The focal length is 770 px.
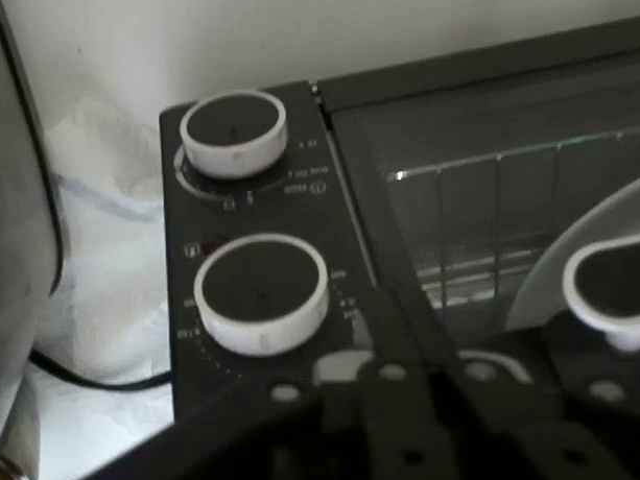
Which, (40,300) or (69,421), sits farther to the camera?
(69,421)

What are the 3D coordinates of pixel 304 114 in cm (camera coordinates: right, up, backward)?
(-0.7, 5.3, -32.4)

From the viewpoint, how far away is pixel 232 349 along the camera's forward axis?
0.760 ft

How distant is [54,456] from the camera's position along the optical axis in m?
0.444

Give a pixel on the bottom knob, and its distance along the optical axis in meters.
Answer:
(233, 134), 0.292 meters

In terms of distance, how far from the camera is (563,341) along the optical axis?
22.9 centimetres

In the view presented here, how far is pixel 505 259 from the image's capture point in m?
0.338

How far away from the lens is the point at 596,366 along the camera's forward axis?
0.736 ft

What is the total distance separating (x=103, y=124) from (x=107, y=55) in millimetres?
31

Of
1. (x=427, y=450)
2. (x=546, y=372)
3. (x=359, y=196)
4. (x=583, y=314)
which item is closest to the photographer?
(x=427, y=450)

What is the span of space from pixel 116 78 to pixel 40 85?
35mm

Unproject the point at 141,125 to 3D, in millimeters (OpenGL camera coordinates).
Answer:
(-86, 55, -363)

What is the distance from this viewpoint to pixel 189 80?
1.175 ft

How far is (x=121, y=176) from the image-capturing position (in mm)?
358

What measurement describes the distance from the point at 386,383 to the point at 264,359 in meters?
0.107

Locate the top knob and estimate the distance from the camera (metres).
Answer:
(260,290), 0.233 metres

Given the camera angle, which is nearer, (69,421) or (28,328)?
(28,328)

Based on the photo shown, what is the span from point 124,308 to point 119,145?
0.309ft

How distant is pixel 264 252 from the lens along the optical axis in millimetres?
246
